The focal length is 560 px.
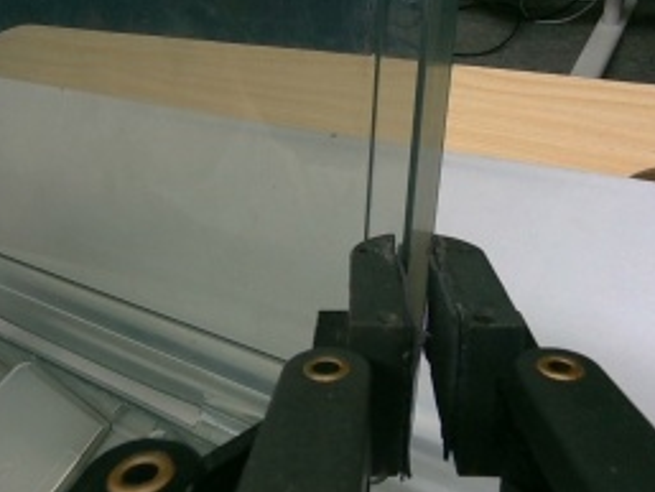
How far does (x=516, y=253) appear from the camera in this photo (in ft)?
0.613

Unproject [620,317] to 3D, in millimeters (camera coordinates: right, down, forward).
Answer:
(89, 22, 161)

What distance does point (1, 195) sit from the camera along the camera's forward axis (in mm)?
174

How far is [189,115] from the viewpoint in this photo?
0.122 metres

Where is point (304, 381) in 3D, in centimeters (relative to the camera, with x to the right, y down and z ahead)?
(-0.3, 1.6, 6.6)

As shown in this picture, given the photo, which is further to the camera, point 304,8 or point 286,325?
point 286,325

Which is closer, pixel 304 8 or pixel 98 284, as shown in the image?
pixel 304 8

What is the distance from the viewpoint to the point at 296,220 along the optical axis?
4.48 inches

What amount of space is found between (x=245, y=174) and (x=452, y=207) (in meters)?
0.111

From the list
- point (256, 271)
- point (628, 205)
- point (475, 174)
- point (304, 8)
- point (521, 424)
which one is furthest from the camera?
point (475, 174)

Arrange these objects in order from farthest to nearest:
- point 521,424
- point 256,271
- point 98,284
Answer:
point 98,284 > point 256,271 > point 521,424

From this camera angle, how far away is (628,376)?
0.489 ft

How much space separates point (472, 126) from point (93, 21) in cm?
19.2

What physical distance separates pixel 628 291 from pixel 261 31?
0.134 metres

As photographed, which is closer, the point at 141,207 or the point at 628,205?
the point at 141,207

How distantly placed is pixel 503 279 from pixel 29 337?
0.482ft

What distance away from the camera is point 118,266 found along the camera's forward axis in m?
0.157

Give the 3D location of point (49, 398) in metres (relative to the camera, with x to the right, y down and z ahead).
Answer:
(-0.075, 0.041, 0.154)

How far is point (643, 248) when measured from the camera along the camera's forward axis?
0.174 m

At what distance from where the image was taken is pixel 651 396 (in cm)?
14.4

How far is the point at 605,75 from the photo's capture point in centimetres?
127.8

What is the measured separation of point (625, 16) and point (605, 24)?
77mm

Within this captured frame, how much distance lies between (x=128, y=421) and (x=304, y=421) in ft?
0.430
